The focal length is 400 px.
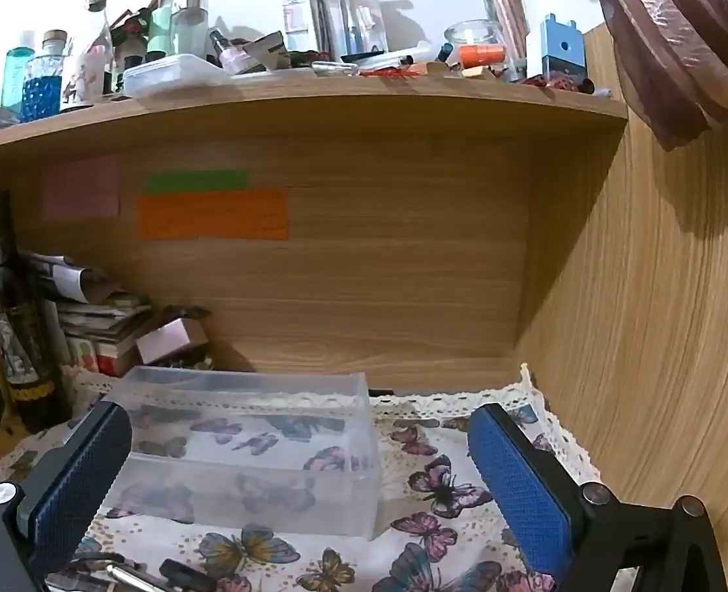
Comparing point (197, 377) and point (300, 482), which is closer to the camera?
point (300, 482)

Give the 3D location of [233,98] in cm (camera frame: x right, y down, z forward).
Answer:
(-8.6, -13.8, 24.5)

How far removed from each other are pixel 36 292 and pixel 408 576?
1.497 feet

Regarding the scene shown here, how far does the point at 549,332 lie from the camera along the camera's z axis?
42.5 cm

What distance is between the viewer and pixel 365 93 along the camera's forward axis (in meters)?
0.251

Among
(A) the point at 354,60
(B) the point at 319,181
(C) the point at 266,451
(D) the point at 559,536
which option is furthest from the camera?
(B) the point at 319,181

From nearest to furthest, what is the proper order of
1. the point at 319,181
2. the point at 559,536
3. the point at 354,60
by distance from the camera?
1. the point at 559,536
2. the point at 354,60
3. the point at 319,181

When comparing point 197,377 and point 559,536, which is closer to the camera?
point 559,536

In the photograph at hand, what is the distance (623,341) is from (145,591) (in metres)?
0.406

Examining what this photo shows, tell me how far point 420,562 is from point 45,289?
470 millimetres

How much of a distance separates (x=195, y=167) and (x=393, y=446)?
1.300 ft

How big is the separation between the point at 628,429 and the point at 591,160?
240 mm

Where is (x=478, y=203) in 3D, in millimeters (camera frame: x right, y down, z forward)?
(144, -113, 479)

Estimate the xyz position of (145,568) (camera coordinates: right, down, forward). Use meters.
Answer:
(-0.149, 0.200, 0.210)

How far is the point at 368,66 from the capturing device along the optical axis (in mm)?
298

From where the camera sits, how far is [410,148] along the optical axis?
1.505ft

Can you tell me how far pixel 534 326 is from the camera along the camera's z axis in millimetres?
468

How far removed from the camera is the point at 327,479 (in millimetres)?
257

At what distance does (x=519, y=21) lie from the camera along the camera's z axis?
1.162 feet

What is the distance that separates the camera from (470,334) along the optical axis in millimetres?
523

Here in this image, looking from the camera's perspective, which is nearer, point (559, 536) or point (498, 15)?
point (559, 536)

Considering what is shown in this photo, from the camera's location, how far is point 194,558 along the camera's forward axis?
0.758 ft

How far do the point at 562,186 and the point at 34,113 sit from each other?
538 millimetres
